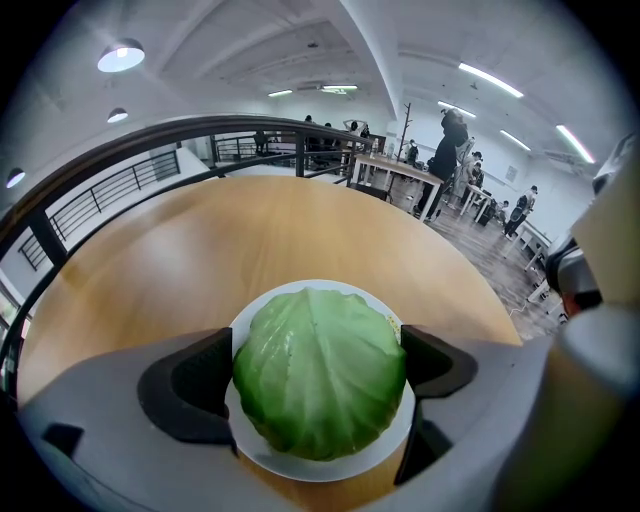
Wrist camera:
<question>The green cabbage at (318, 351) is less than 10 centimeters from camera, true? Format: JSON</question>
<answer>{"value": true}</answer>
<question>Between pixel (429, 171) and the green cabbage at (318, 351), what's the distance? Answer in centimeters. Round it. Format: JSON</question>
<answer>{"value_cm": 251}</answer>
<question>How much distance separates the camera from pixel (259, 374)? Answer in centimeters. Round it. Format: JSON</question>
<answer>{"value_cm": 7}</answer>
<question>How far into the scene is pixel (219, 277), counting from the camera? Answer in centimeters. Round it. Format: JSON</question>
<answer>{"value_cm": 14}</answer>
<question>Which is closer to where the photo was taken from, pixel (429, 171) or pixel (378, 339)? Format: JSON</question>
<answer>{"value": "pixel (378, 339)"}</answer>
